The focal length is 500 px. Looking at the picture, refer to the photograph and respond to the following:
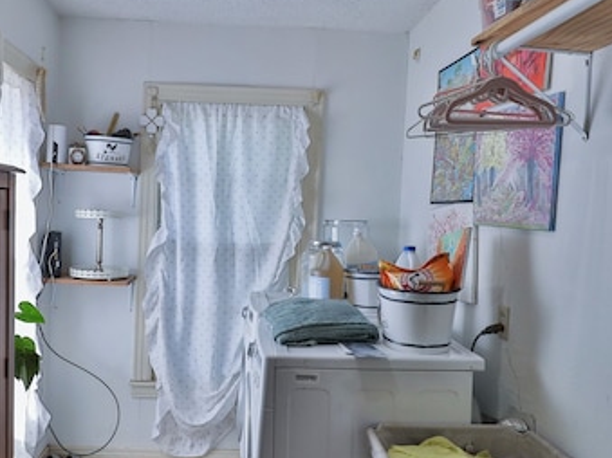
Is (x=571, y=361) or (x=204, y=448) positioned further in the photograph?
(x=204, y=448)

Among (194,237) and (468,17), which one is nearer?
(468,17)

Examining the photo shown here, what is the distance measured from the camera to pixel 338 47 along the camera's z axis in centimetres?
276

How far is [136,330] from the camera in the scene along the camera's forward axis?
2677 millimetres

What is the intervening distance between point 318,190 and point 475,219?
3.43 feet

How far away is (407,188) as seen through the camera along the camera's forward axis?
274 cm

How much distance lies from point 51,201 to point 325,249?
1.48 metres

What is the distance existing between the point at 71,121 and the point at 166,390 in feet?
5.06

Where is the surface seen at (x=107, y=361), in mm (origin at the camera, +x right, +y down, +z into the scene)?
(-1101, 726, 2675)

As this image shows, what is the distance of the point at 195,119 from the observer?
261cm

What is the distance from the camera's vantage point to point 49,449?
2.64m

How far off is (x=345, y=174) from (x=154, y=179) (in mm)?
1061

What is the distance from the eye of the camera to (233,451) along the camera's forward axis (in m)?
2.82

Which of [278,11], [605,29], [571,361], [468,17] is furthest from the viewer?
[278,11]

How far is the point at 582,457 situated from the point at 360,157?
1.77m

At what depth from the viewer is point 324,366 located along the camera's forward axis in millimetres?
1546

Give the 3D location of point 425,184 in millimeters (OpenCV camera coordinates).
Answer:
(557, -220, 2481)

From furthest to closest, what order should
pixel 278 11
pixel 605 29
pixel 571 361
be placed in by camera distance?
pixel 278 11 → pixel 571 361 → pixel 605 29

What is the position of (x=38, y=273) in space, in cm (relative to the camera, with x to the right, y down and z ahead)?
(-130, 21, 228)

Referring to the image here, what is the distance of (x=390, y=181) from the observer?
286 centimetres

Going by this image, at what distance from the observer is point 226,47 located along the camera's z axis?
8.68 feet

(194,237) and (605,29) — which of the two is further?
(194,237)

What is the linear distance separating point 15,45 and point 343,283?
5.80ft
